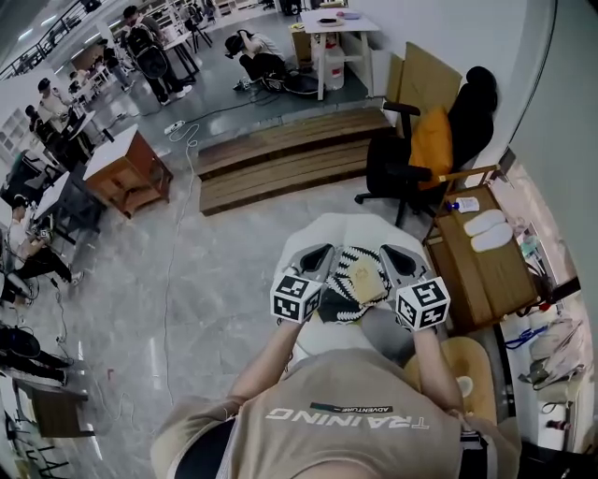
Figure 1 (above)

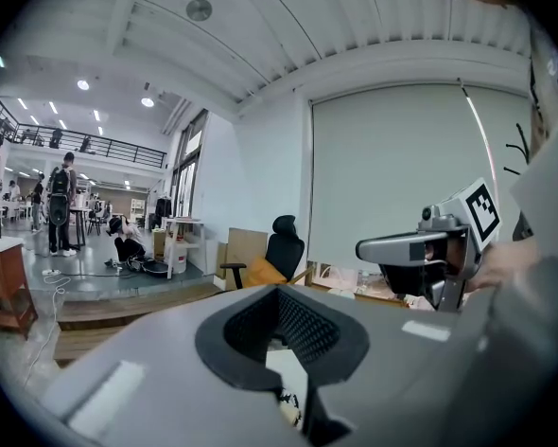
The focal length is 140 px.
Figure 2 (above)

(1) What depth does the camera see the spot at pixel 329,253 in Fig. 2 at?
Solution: Its depth is about 1.30m.
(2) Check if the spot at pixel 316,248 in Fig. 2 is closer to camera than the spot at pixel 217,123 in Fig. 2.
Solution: yes
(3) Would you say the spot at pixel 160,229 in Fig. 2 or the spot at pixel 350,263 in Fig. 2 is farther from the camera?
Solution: Farther: the spot at pixel 160,229 in Fig. 2
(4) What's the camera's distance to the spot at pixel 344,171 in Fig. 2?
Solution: About 1.22m from the camera.
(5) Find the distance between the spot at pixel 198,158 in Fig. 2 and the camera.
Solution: 3.37m or so.
